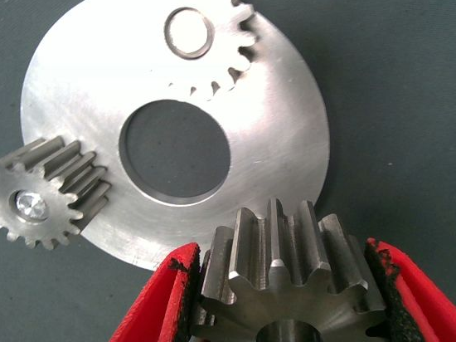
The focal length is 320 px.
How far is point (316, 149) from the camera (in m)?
0.142
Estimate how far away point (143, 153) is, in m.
0.154
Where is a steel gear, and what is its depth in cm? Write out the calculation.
Pixel: (203, 13)
Edges: (164, 37), (240, 22)
Apparent span = √((240 − 164)² + (37 − 22)²) = 77 px
Actual span ≈ 2.5 cm
Distance = focal length × actual span ÷ apparent span = 320 × 2.5 ÷ 77 = 10.4 cm
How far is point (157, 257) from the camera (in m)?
0.171
